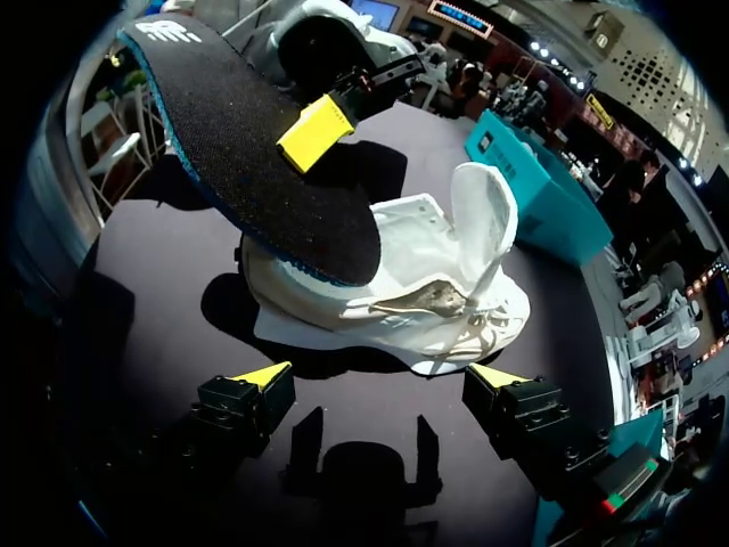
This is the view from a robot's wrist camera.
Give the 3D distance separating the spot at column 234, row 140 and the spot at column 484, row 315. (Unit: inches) 8 inches
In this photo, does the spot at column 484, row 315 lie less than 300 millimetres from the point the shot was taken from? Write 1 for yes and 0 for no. 1
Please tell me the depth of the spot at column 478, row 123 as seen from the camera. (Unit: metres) 0.52 metres
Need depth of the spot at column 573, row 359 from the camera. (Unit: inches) 12 inches
